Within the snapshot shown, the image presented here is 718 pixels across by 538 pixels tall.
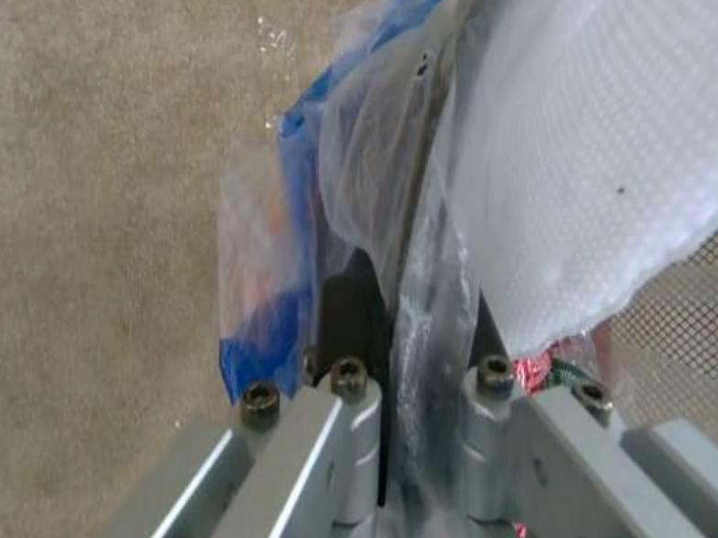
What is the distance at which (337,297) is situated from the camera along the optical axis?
120mm

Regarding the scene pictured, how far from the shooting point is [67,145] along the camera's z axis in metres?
0.444

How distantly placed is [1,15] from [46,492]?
352 mm

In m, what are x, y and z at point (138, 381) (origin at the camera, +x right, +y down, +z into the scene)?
(-0.223, 0.086, 0.446)

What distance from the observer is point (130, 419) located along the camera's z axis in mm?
440

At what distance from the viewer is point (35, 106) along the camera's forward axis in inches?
17.18

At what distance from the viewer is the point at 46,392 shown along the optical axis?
41.7 cm

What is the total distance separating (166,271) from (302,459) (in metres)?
0.436

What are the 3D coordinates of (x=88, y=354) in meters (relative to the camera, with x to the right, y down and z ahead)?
(-0.266, 0.063, 0.433)

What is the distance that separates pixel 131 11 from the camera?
1.560 ft

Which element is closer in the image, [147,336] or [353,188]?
[353,188]

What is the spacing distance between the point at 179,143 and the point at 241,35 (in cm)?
12.1

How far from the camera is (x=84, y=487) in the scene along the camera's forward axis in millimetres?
420

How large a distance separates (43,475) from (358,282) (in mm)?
435

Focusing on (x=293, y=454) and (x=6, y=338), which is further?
(x=6, y=338)

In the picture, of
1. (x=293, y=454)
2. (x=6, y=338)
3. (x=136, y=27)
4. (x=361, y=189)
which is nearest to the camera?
(x=293, y=454)

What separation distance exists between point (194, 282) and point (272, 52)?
22.2 cm

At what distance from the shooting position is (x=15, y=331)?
0.413 m

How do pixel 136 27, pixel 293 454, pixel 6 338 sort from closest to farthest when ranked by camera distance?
1. pixel 293 454
2. pixel 6 338
3. pixel 136 27

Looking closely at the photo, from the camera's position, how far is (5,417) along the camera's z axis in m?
0.403

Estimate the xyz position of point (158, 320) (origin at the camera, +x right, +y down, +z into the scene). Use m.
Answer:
(-0.208, 0.040, 0.457)

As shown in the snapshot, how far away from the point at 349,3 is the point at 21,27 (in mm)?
354

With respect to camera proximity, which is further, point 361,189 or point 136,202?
point 136,202
